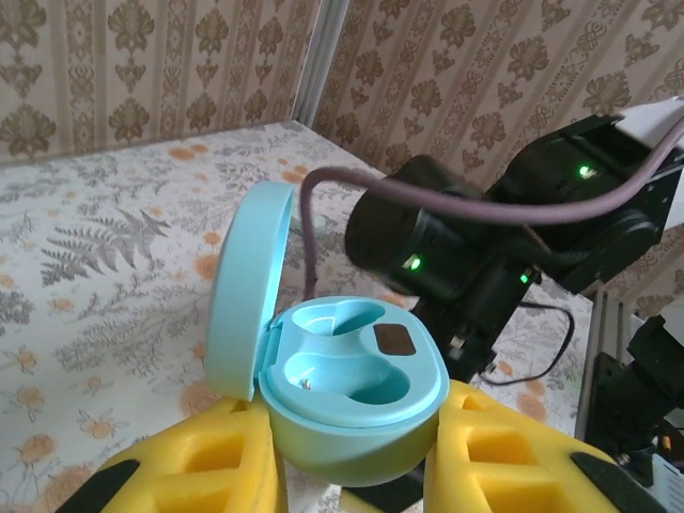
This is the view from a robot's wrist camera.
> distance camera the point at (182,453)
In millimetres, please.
66 millimetres
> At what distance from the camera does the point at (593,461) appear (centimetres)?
6.0 centimetres
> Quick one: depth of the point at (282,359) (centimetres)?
8.4 centimetres
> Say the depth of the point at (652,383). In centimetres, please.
46.6 centimetres
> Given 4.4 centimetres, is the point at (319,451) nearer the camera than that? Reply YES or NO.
NO
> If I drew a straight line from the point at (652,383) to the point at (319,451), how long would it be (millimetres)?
539 millimetres
